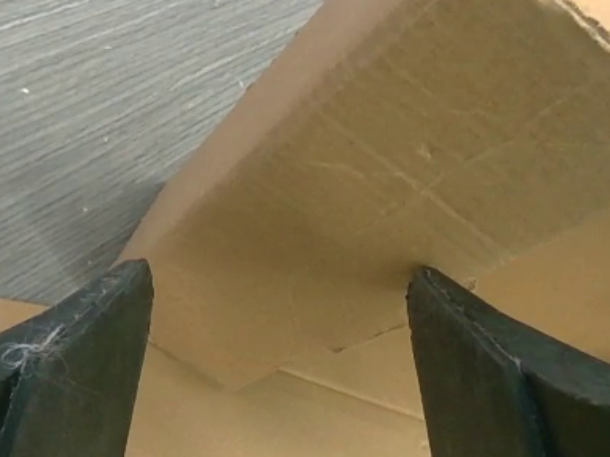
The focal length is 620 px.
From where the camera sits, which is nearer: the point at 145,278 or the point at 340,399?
the point at 145,278

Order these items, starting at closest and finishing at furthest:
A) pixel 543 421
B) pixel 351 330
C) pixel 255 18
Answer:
1. pixel 543 421
2. pixel 351 330
3. pixel 255 18

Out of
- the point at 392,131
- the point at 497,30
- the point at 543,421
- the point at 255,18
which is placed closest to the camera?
the point at 543,421

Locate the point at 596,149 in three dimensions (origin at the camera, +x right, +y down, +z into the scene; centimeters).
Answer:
(5.2, -1.4, 11.0)

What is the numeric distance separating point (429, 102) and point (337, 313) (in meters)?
0.075

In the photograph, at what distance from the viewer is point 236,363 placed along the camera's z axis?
0.210 metres

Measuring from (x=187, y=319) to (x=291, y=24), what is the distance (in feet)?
0.653

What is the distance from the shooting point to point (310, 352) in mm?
190

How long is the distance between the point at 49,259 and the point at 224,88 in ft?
0.393

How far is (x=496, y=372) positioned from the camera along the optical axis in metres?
0.089

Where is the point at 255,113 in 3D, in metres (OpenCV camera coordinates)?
(-0.012, -0.028, 0.149)

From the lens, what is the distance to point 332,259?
6.05 inches

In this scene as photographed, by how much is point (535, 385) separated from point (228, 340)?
134mm

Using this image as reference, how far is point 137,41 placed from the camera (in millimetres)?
271

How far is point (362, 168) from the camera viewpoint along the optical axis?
0.129 metres

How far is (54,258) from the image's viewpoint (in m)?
0.216

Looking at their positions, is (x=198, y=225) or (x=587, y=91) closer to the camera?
(x=587, y=91)

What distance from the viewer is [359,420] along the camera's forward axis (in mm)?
266

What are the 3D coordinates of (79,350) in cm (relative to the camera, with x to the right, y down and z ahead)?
(-3.7, 2.0, 9.9)

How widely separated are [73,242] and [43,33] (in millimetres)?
91

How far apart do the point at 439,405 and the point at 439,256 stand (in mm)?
34

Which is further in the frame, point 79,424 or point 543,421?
point 79,424

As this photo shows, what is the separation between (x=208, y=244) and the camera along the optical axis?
16.4 centimetres
